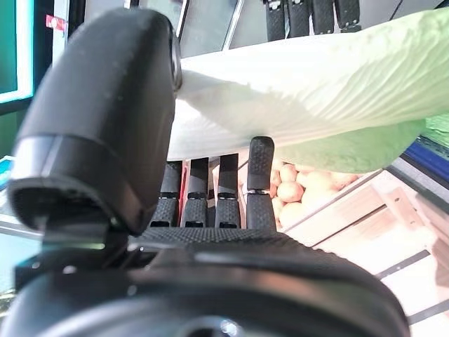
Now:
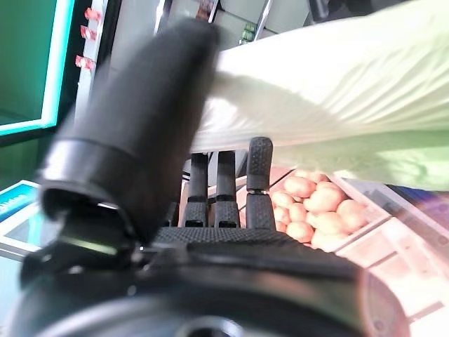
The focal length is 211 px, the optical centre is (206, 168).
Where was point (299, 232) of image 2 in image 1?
[290, 192]
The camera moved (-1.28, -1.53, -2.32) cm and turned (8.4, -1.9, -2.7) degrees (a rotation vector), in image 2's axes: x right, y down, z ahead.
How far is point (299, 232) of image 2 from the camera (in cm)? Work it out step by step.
In image 1: (290, 192)
Lens distortion: small
Corrected for the turn = (290, 192) rotated by (-8.4, 1.9, 2.7) degrees = (299, 229)
Shift in y = 229 - 232 = -3 px, too small to triangulate
Depth by eye ≈ 55.4 cm
